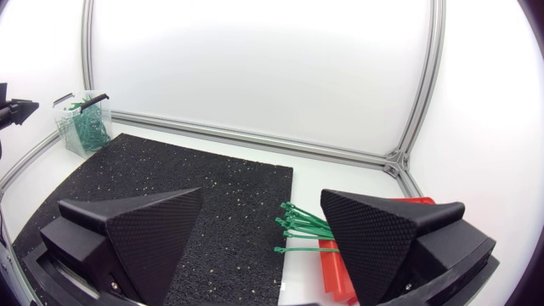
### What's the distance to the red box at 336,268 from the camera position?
21.5 centimeters or so.

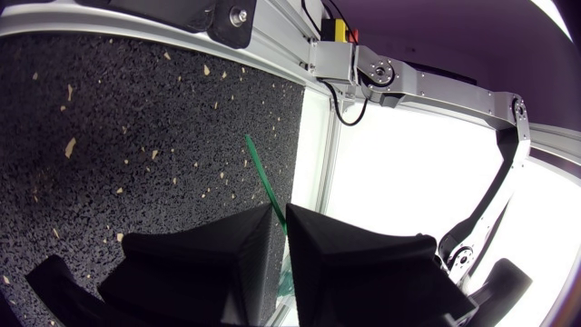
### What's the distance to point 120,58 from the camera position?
7.3 centimeters or so.

